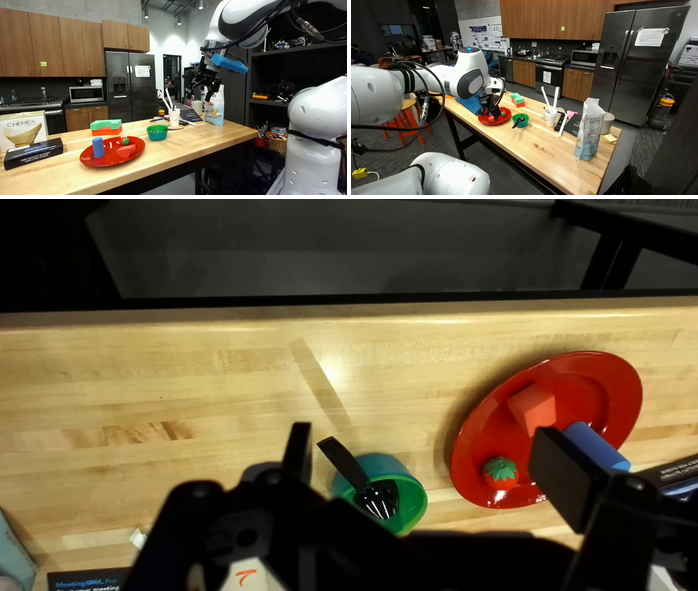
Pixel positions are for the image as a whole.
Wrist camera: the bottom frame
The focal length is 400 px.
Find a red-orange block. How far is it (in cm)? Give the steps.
Pixel: (534, 408)
Opposite edges: (516, 419), (554, 397)
Span in the image = √((554 - 516)² + (419 - 397)²) = 44 px
True span ≈ 4.7 cm
Depth = focal length × true span / span in the image = 400 × 4.7 / 44 = 42.7 cm
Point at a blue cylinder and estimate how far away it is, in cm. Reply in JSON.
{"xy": [596, 447], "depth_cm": 49.2}
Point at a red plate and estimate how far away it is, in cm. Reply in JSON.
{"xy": [611, 373], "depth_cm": 48.0}
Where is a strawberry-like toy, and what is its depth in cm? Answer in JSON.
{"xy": [500, 473], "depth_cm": 52.9}
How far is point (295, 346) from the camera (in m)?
0.390
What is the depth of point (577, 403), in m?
0.515
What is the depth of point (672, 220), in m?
1.564
